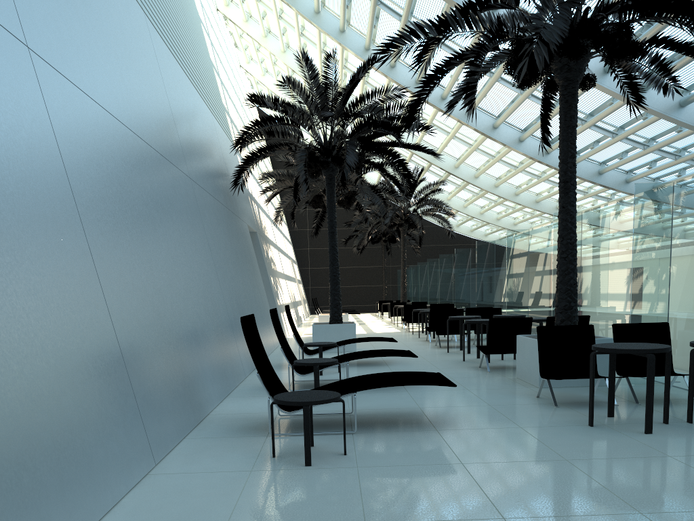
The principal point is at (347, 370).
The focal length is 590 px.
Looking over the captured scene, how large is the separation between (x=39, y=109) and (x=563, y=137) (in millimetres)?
6569

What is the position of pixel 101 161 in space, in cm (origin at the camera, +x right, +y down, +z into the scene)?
(-222, -188, 533)

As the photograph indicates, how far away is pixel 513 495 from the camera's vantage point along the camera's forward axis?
3.87 m

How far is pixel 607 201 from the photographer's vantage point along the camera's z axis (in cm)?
2271

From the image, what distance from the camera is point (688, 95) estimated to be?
13.1 meters

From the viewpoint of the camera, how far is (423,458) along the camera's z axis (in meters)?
4.80

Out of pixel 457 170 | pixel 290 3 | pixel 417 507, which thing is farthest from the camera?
pixel 457 170

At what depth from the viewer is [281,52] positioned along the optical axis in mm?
24477

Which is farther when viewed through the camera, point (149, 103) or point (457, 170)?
point (457, 170)

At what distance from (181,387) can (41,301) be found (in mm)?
2502

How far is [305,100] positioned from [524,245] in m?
5.99

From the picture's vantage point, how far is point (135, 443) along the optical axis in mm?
4491

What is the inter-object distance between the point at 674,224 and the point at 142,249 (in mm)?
6576

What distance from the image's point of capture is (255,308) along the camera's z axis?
42.9 feet

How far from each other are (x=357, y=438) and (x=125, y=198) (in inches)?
128

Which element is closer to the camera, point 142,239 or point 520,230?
point 142,239

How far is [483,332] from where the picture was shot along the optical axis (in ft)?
44.8

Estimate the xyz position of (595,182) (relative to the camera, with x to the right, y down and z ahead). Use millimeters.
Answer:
(8223, -6209, 19561)

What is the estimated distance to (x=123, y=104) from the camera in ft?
21.5

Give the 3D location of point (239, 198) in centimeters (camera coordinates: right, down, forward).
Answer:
(-278, -445, 1528)

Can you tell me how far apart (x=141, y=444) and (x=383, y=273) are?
1239 inches

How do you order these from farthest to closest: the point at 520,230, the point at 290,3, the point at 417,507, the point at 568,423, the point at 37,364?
1. the point at 290,3
2. the point at 520,230
3. the point at 568,423
4. the point at 417,507
5. the point at 37,364
